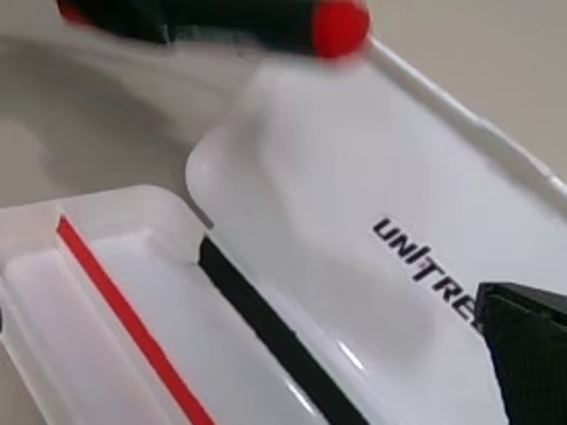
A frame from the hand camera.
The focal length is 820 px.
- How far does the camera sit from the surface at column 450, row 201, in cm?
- The camera is 27.6 cm from the surface at column 450, row 201.
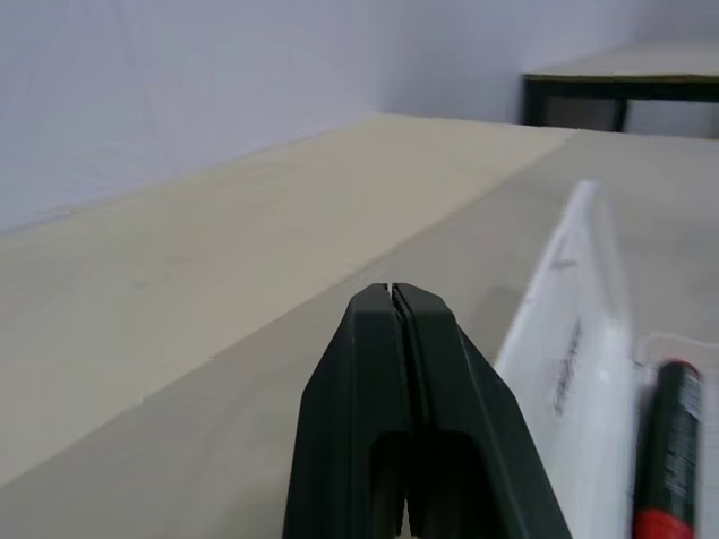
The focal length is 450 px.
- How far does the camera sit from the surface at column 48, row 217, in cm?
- The camera is 45.5 cm from the surface at column 48, row 217.
